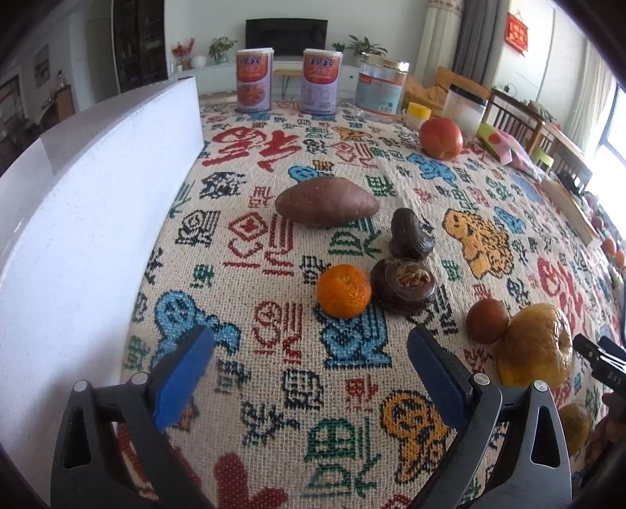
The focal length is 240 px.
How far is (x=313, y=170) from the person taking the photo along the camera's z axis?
243mm

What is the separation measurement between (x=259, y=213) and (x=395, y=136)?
28.1cm

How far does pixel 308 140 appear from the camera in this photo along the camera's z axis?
290 mm

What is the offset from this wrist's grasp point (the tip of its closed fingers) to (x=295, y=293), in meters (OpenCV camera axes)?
(-0.009, -0.013, 0.021)

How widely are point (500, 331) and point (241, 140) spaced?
0.340 m

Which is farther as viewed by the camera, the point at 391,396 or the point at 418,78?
the point at 418,78

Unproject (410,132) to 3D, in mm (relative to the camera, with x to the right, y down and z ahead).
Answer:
(180, -225, 363)

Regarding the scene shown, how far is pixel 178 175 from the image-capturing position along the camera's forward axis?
0.664ft

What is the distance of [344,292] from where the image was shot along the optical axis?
0.129 meters

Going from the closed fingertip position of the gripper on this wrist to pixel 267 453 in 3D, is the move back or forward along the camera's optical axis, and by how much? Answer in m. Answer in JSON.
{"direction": "back", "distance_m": 0.040}

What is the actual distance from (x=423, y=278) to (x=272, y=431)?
12.5 centimetres

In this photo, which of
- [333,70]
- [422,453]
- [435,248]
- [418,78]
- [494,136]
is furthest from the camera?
[418,78]

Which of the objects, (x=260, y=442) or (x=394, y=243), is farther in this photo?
(x=394, y=243)

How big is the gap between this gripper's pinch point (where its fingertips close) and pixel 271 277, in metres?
0.043

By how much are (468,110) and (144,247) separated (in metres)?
0.537

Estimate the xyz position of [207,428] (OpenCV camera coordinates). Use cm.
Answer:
(-5.3, 8.8, 9.5)

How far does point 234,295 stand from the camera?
14.6cm

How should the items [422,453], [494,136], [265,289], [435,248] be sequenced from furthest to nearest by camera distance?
[494,136] > [435,248] > [265,289] > [422,453]

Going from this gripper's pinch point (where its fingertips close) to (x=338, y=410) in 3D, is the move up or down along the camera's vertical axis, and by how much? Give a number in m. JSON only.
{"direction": "down", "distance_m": 0.044}

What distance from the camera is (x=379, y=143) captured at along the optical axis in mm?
308

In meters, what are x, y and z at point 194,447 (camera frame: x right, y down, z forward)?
(-0.060, 0.098, 0.086)

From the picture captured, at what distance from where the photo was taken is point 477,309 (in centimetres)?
13.0

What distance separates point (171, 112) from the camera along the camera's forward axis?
162 mm

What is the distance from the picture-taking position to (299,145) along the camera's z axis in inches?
11.03

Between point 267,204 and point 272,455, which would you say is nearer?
point 272,455

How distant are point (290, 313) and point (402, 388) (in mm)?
81

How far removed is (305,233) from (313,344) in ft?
0.285
